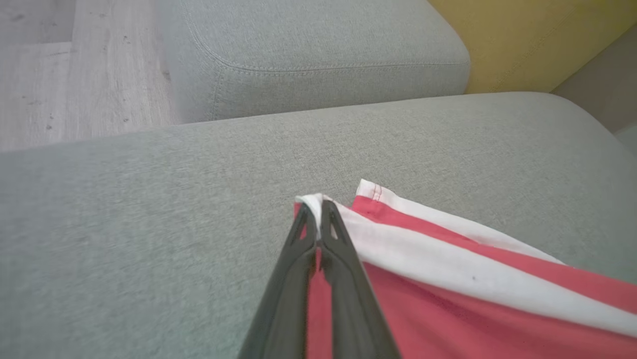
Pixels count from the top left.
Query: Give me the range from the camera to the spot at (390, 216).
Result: 19.0 centimeters
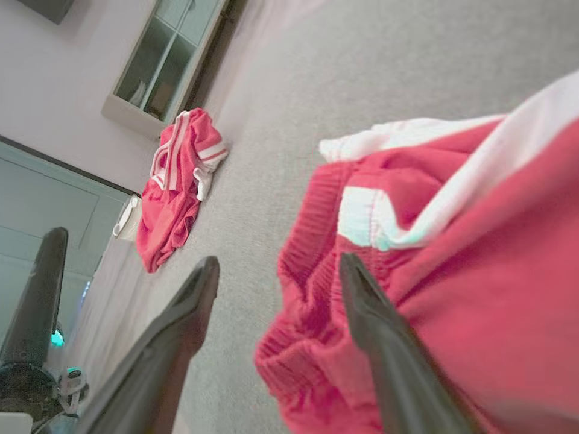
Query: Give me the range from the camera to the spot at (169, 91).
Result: 205.1 centimeters
